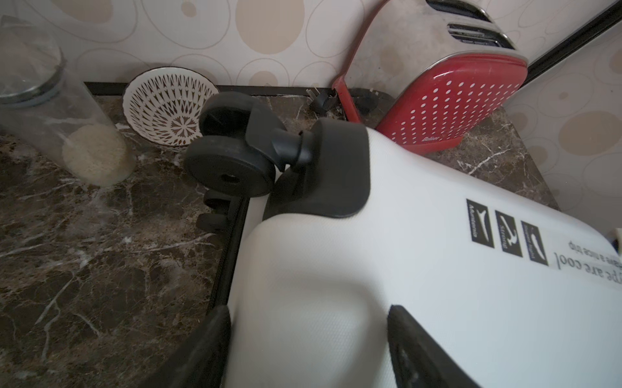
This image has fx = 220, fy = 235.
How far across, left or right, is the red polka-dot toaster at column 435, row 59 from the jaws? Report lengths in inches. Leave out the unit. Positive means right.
6.4

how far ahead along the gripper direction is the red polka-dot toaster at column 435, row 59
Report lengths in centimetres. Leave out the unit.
26.1

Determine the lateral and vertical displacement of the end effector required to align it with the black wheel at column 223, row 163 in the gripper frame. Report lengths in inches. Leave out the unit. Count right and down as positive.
[-1.8, -1.9]

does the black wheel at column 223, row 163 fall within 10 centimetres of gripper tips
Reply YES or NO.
YES

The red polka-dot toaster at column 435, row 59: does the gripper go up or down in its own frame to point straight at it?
up

